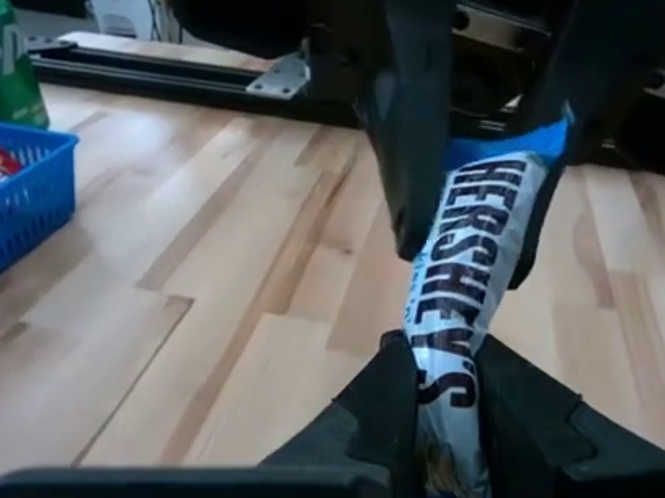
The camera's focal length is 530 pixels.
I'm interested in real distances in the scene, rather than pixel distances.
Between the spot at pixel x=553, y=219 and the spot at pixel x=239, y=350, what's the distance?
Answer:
27.1 centimetres
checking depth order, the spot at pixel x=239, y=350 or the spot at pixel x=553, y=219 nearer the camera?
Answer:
the spot at pixel x=239, y=350
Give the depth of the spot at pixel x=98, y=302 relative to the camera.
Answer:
33.2 centimetres
